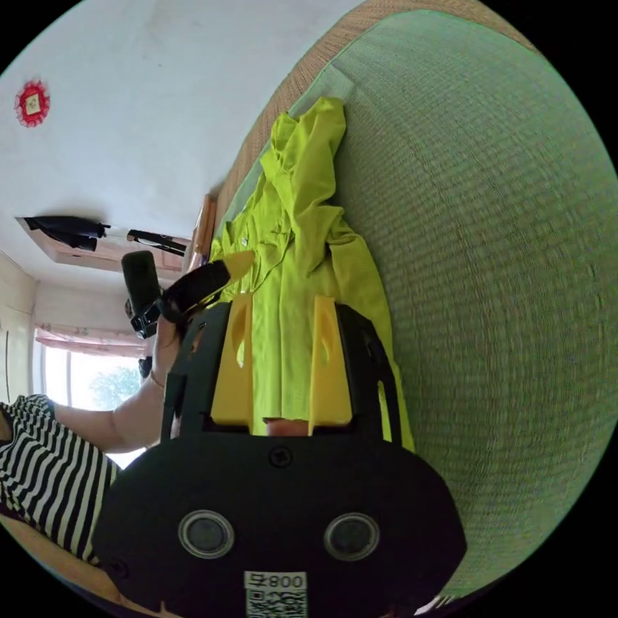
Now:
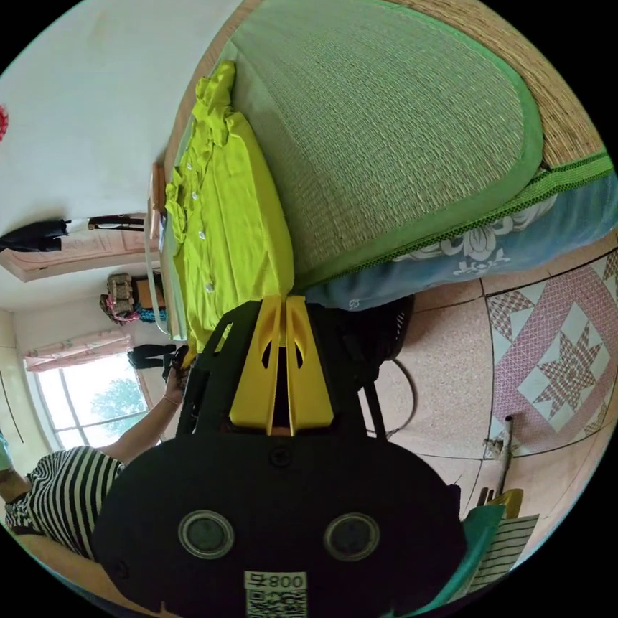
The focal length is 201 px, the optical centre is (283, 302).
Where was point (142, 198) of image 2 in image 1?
[189, 225]
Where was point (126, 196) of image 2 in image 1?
[172, 218]
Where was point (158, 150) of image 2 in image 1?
[214, 182]
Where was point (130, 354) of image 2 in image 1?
[141, 361]
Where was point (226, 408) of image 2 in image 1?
on the gripper
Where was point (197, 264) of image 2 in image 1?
hidden
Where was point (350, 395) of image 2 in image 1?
on the gripper
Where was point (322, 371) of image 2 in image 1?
on the gripper
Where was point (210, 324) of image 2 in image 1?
hidden
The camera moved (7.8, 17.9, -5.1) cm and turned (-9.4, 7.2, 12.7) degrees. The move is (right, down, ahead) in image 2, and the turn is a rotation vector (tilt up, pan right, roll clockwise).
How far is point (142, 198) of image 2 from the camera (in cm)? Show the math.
Same point in image 1: (189, 225)
Lens distortion: too large to triangulate
Estimated depth ≈ 102.2 cm
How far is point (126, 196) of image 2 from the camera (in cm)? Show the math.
Same point in image 1: (172, 218)
Lens distortion: too large to triangulate
Estimated depth ≈ 93.5 cm
